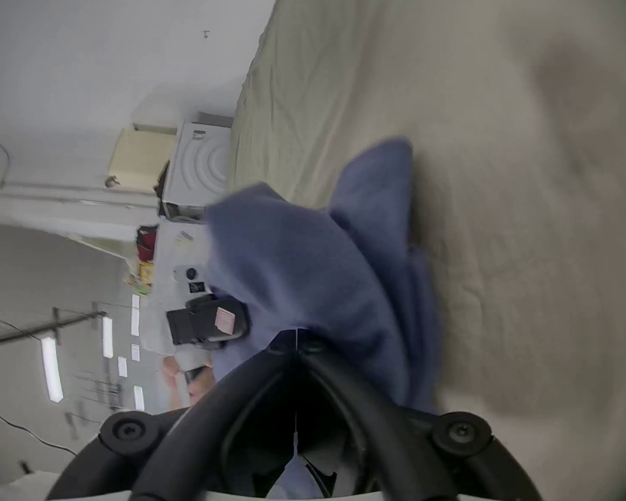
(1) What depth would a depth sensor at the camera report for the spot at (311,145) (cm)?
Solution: 19.4 centimeters
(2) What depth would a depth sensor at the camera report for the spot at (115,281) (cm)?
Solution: 337.0 centimeters
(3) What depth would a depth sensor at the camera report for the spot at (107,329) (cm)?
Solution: 317.3 centimeters
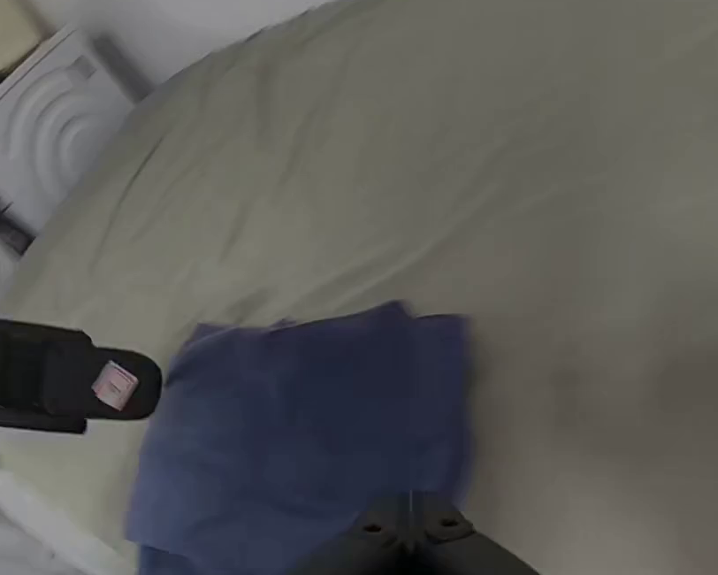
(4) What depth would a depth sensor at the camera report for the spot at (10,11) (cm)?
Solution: 126.9 centimeters
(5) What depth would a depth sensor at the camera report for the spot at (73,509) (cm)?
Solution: 41.6 centimeters
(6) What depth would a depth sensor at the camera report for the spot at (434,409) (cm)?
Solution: 26.4 centimeters
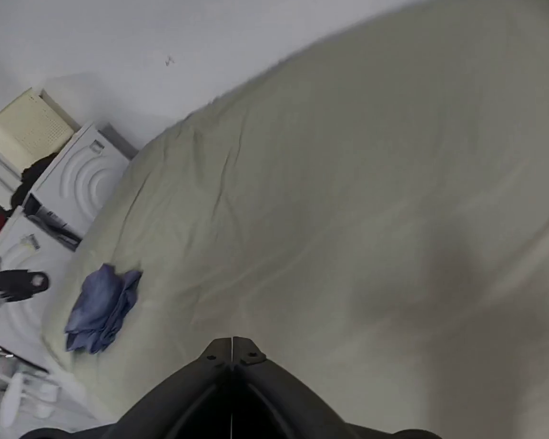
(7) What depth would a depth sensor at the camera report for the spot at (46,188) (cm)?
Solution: 95.7 centimeters
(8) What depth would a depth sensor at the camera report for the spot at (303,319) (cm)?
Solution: 27.1 centimeters
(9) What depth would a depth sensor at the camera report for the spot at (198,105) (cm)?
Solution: 122.9 centimeters
